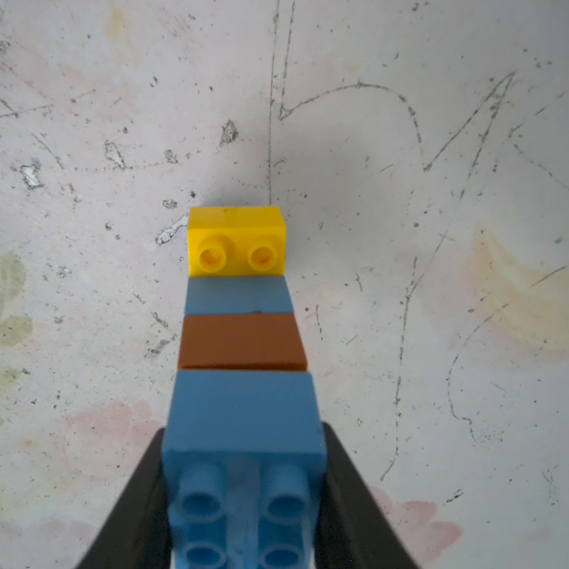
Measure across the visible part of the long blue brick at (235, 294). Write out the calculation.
Actual size ≈ 3.1 cm
Edge pixels: (187, 296), (289, 293)
Apparent size = √((289 − 187)² + (296 − 293)²) = 102 px
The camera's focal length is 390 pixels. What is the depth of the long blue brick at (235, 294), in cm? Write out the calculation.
Distance from the camera = focal length × actual size / apparent size = 390 × 3.1 / 102 = 11.9 cm
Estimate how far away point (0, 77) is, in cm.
15.5
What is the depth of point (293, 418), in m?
0.080
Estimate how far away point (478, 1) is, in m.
0.154
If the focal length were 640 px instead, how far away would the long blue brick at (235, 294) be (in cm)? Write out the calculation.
Distance from the camera = focal length × actual size / apparent size = 640 × 3.1 / 102 = 19.5 cm
